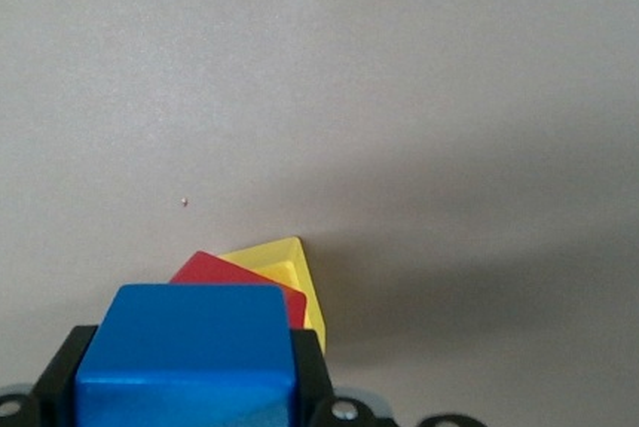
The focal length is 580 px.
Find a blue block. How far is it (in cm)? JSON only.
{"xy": [187, 368], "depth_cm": 13.4}
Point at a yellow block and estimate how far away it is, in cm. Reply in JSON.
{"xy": [280, 261], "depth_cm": 25.4}
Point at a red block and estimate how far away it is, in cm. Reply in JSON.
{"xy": [204, 268], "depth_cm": 23.1}
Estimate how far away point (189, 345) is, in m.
0.143
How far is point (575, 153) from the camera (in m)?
0.258
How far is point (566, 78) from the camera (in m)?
0.257
